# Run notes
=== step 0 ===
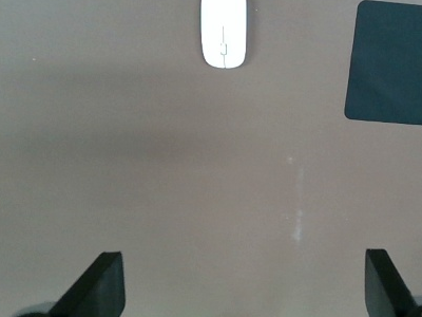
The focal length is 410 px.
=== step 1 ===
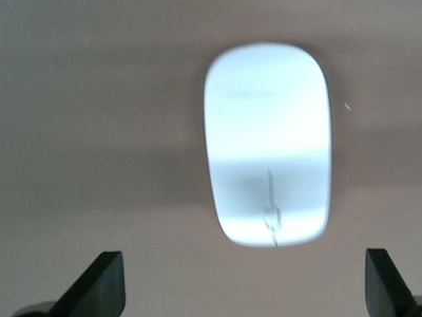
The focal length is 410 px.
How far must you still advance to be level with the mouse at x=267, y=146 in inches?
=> 1.6
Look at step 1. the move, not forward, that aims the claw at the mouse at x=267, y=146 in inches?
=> right: 0.3, then up: 1.5
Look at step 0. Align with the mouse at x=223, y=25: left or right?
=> left
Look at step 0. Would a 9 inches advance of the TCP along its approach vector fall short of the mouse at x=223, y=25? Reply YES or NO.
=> YES
